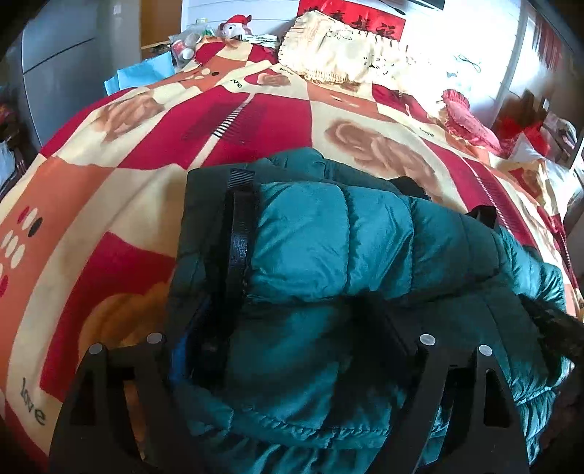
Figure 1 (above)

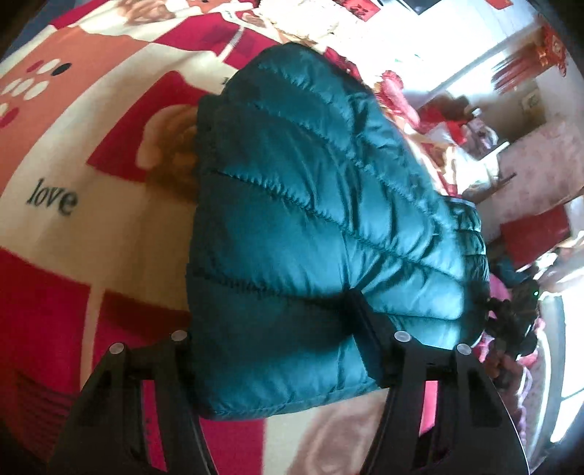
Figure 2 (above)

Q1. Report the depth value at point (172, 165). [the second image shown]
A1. 0.159 m

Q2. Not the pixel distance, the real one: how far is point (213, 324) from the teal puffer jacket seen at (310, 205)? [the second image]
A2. 0.062 m

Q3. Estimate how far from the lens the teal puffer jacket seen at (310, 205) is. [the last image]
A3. 0.095 m

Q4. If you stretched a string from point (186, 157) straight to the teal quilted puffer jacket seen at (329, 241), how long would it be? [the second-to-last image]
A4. 0.211 m

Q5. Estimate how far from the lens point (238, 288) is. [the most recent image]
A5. 0.082 m

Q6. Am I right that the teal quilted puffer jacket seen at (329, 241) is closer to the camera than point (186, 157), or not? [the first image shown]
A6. yep

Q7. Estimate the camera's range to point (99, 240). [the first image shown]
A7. 0.153 m

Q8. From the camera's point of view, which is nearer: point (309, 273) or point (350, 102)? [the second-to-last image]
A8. point (309, 273)

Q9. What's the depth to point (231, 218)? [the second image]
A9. 0.083 m

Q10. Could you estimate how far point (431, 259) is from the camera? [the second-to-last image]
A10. 0.109 m

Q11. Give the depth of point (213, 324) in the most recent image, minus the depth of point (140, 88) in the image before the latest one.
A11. -0.307 m

